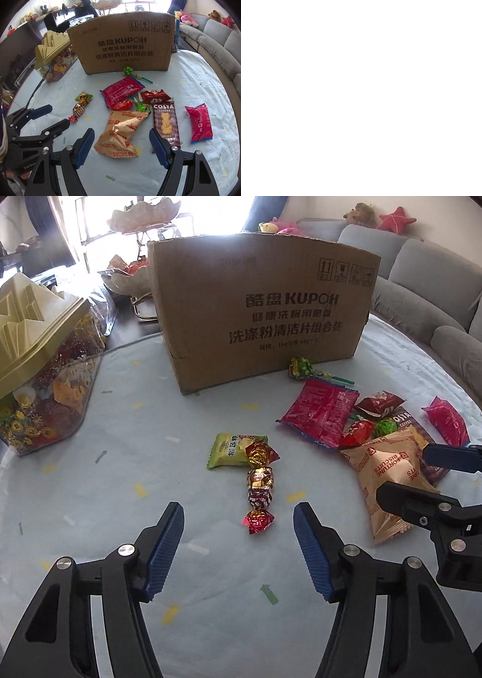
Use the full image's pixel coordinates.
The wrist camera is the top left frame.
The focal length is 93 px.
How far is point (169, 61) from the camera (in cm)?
19.1
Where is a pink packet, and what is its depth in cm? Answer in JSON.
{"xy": [199, 123], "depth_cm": 10.5}
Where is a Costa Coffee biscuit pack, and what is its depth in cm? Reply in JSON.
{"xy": [165, 120], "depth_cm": 13.9}
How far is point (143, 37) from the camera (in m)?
0.147
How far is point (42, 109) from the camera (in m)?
0.134
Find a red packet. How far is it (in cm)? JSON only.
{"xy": [122, 92], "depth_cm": 17.2}
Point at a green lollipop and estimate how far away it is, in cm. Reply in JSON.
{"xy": [129, 71], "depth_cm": 20.7}
